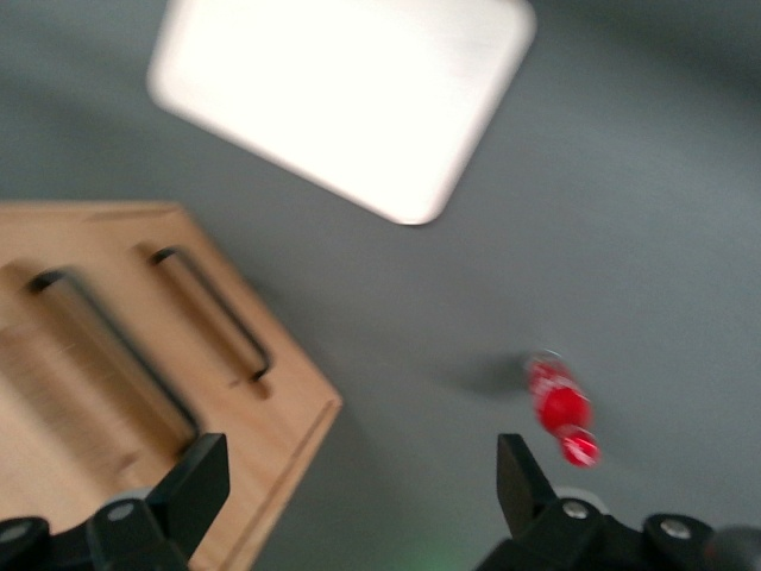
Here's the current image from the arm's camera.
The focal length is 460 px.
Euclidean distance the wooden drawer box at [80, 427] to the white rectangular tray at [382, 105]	433 millimeters
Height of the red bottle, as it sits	181 millimeters
